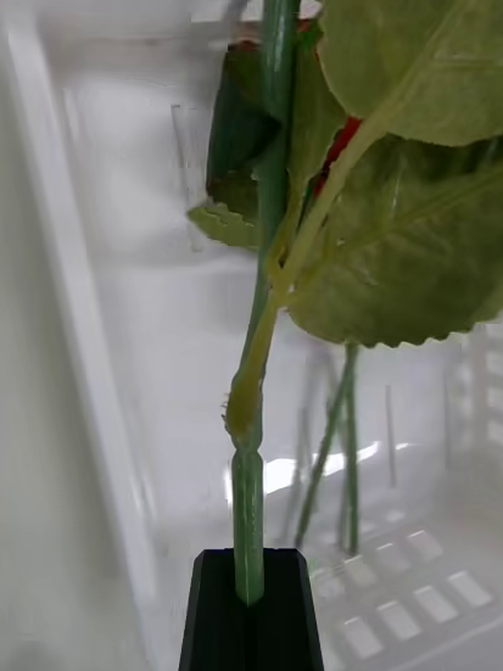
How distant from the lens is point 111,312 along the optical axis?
0.243 metres

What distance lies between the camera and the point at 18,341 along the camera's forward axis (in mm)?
238

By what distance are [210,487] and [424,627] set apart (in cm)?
13.9

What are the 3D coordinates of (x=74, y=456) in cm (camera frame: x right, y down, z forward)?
(-9.6, 6.6, 25.9)

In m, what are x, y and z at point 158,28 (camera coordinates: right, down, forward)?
(-0.043, -0.144, 0.218)

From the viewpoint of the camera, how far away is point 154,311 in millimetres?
250

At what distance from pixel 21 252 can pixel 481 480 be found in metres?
0.327

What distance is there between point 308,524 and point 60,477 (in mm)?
156

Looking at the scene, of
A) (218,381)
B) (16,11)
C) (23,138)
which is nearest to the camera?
(16,11)

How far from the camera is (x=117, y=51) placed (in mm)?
220

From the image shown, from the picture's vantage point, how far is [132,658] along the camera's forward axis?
11.67 inches

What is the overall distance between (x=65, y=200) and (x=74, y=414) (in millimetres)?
115

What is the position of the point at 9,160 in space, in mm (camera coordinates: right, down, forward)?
(-115, -83, 221)

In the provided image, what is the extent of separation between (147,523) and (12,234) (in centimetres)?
17.1

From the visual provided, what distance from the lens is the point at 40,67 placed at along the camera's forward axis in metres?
0.188

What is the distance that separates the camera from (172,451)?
10.60 inches

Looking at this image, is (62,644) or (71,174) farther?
(62,644)

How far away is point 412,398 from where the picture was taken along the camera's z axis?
1.049 feet

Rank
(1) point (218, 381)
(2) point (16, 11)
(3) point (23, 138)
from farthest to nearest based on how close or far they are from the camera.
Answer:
(1) point (218, 381) → (3) point (23, 138) → (2) point (16, 11)

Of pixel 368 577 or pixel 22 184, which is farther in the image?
pixel 368 577

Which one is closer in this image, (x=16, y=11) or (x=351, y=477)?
(x=16, y=11)

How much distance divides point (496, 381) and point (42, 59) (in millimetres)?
313

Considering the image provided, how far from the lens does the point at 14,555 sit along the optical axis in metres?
0.259
